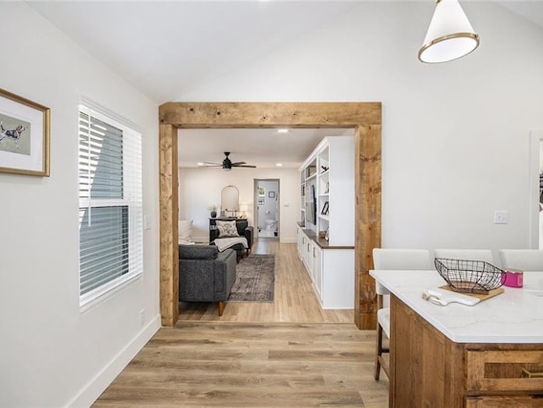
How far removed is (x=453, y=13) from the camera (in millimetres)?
1488

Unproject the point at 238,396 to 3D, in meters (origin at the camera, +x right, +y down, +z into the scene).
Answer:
(-0.24, 1.38, 1.95)

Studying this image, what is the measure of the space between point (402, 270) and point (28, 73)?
8.72ft

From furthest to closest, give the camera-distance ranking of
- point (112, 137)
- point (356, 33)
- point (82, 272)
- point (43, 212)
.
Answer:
point (356, 33), point (112, 137), point (82, 272), point (43, 212)

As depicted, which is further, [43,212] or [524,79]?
[524,79]

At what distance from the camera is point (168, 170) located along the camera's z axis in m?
2.94

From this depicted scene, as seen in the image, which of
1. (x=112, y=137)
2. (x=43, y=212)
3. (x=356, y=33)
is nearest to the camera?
(x=43, y=212)

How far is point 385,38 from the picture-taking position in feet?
9.51

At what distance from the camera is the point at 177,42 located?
209 cm

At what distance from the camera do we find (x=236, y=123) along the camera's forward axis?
2.89m

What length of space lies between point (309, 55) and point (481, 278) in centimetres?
255

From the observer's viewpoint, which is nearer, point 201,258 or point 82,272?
point 82,272

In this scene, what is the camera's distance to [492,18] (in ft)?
9.55

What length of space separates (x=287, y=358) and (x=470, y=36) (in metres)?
2.61

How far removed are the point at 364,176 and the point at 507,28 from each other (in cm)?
221

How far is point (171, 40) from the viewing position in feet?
6.70

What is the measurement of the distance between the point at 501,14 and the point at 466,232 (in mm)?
2347

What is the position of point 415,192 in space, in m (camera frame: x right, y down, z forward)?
(1.56, -0.12, 2.95)

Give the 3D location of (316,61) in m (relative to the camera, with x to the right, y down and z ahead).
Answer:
(0.48, -1.52, 2.89)

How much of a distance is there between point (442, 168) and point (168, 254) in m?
3.12

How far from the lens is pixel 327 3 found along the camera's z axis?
257 centimetres

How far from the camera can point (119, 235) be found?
2.30m

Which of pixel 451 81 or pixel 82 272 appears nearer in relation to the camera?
pixel 82 272
